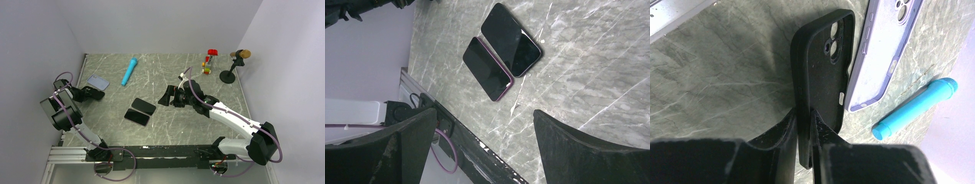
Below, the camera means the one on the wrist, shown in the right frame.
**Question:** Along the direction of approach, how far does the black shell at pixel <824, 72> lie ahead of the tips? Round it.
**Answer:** About 1in, forward only.

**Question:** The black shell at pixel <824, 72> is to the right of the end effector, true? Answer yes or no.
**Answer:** Yes.

